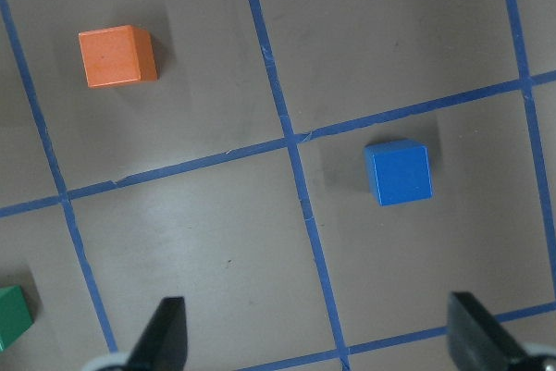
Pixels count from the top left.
> What's the lateral misalignment of the green block located at (7, 319) relative to the jaws?
29.8 centimetres to the left to line up with the green block located at (7, 319).
> In the wrist camera image, what side-to-side and up-down translation aligns the tool tip with the blue block located at (398, 169)?
Adjust 9.2 centimetres to the right and 1.8 centimetres up.
> What vertical offset, in the gripper frame, lies between the green block located at (7, 319) and the gripper's approach axis?
Target offset 14.5 centimetres down.
> Compute the distance along the gripper's forward axis from the finger tips to the green block located at (7, 319).
27.1 centimetres forward.
